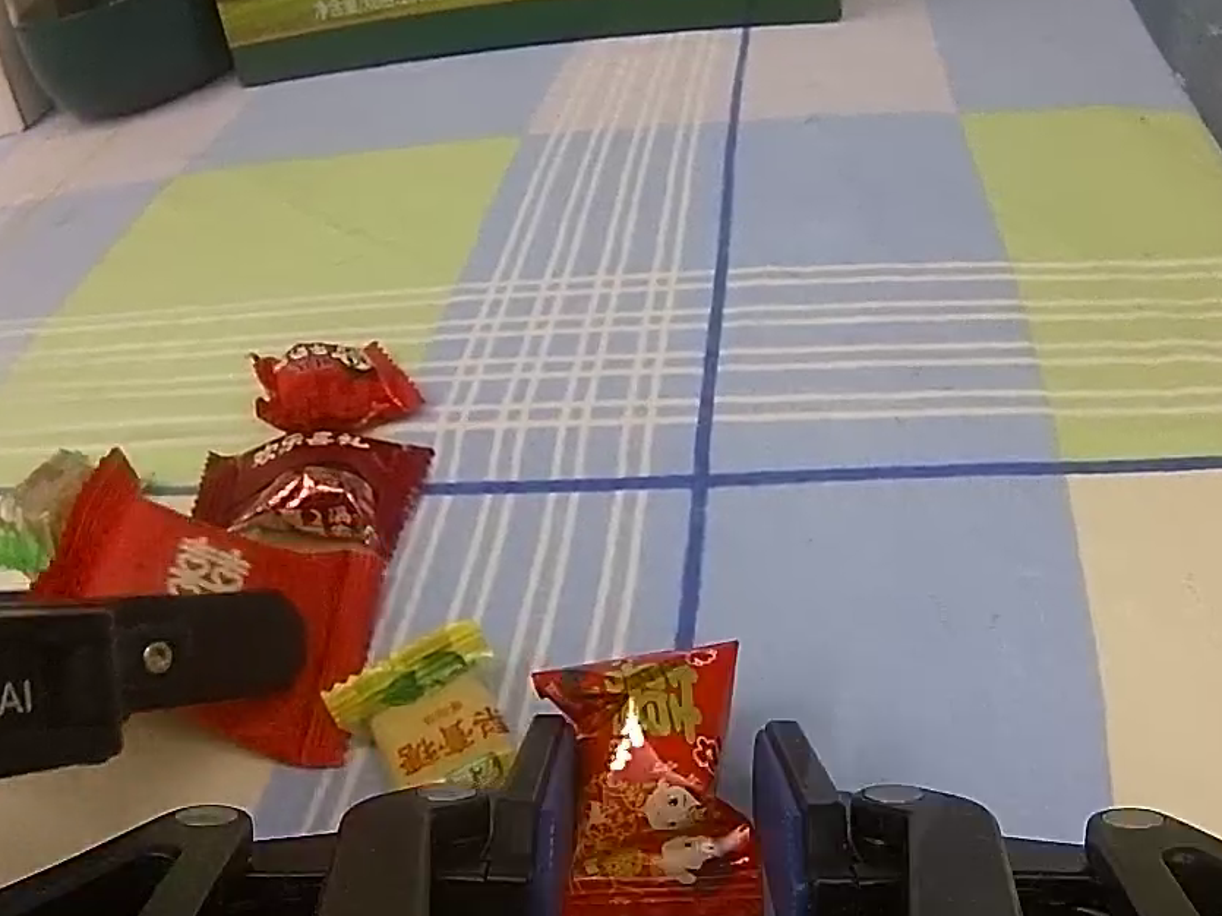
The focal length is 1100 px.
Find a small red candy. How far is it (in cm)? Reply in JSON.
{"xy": [321, 387], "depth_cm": 24.5}
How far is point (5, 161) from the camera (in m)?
0.453
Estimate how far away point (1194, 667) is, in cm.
18.0
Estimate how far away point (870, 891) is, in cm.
9.4
